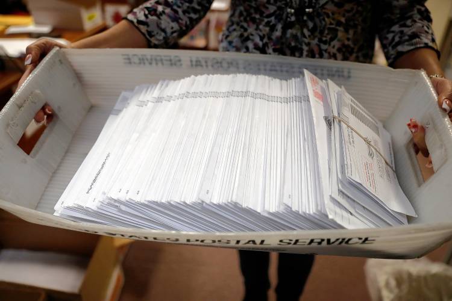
* **the stack of white envelope at (238,160) camera range:** 0.461 m
* **the rubber band around envelope at (364,139) depth from viewpoint:** 0.500 m
* **spatial distance the stack of white envelope at (238,160) to the rubber band around envelope at (364,139):** 0.156 m
* **point (184,95) range from camera:** 0.548 m
* **which farther point (291,66) vs point (81,189):** point (291,66)
* **distance from camera to point (319,150):** 0.451 m
* **point (184,95) to point (291,66) straight line:** 0.159 m
